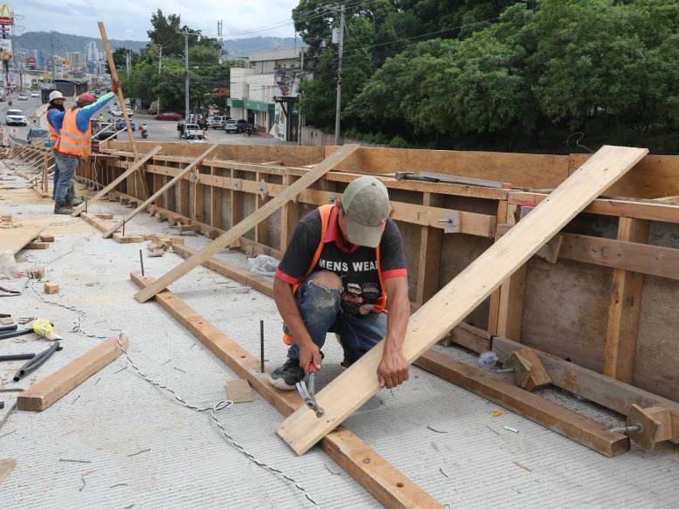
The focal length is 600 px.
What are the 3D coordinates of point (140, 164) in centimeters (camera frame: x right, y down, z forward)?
(-339, -153, 1021)

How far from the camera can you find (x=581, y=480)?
2.58 metres

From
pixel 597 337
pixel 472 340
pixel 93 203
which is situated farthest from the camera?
pixel 93 203

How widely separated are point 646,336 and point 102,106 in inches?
379

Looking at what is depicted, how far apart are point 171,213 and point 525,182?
6.72m

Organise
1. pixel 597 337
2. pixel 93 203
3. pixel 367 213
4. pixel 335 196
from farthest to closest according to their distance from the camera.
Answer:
pixel 93 203 > pixel 335 196 > pixel 597 337 > pixel 367 213

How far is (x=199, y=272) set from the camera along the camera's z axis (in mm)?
6445

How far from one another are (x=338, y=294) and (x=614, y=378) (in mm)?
1513

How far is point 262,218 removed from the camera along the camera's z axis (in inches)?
221

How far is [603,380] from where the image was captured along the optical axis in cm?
318

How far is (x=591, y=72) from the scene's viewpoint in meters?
20.1

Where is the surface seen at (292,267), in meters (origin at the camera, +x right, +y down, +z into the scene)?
(-0.24, 0.06, 3.00)

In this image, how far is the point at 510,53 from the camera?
80.1 ft

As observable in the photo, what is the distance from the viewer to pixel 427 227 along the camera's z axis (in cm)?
439

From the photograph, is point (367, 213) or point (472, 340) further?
point (472, 340)

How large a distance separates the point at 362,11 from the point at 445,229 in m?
44.4

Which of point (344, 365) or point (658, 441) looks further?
point (344, 365)

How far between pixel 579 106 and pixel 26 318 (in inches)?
805

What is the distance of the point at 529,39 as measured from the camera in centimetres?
2426

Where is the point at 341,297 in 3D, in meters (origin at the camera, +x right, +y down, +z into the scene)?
(0.01, 0.23, 3.21)

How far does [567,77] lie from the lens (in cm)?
2099

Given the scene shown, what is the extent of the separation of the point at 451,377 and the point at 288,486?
145 cm

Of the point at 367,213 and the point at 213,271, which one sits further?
the point at 213,271
